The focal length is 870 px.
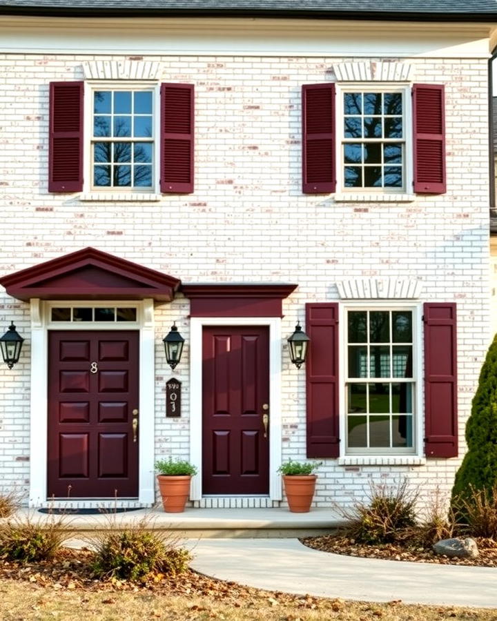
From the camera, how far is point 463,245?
10742mm

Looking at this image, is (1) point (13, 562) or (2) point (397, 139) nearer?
(1) point (13, 562)

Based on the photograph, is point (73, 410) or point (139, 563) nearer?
point (139, 563)

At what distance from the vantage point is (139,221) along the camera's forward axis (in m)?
10.6

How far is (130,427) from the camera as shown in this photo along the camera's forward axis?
10.5 metres

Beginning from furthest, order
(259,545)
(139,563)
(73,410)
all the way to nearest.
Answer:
1. (73,410)
2. (259,545)
3. (139,563)

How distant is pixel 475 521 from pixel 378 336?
2.86 m

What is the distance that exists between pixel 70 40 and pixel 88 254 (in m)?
2.76

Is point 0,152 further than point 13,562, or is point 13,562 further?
point 0,152

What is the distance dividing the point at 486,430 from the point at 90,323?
15.8 feet

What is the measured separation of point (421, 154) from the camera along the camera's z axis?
10703 mm

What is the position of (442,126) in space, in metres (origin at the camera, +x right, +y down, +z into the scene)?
(2.38, -2.27, 10.76)

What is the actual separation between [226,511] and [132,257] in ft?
10.6

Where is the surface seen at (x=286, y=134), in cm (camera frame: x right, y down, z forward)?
(46, -216, 1075)

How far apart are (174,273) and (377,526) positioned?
392 centimetres

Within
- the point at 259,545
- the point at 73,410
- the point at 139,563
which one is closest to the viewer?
the point at 139,563

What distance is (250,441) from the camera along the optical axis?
10.5m

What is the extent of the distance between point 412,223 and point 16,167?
16.0ft

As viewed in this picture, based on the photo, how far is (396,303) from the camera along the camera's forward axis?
10656mm

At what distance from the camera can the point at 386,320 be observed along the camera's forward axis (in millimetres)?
10703

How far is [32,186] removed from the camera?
34.8ft

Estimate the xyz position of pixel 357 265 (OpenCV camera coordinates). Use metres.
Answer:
(1.33, -0.55, 10.70)

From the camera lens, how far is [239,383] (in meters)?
10.6
